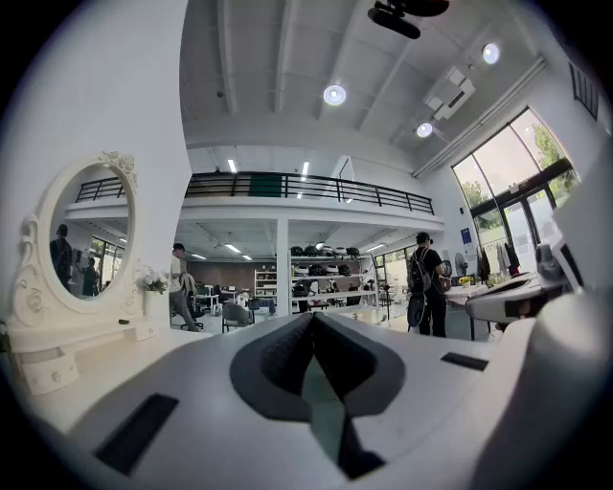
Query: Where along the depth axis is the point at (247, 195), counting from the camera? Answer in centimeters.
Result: It's 313.8 cm away.
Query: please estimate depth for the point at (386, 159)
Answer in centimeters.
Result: Around 419.7 cm.
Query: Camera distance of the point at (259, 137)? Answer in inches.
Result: It's roughly 140.4 in from the lens.
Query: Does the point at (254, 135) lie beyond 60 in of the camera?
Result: yes
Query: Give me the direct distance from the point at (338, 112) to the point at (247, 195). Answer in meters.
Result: Estimated: 3.546 m.
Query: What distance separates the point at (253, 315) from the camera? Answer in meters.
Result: I'd estimate 2.039 m.
